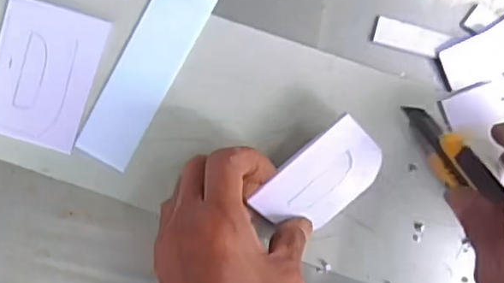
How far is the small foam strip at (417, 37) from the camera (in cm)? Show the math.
Opposite edges: (375, 19), (451, 40)
Real size ≈ 5.2 cm
Size in pixels = sqrt((451 - 375)^2 + (40 - 19)^2) = 79 px
Focal length ≈ 580 px
Depth = focal length * real size / size in pixels = 580 * 5.2 / 79 = 38.2 cm
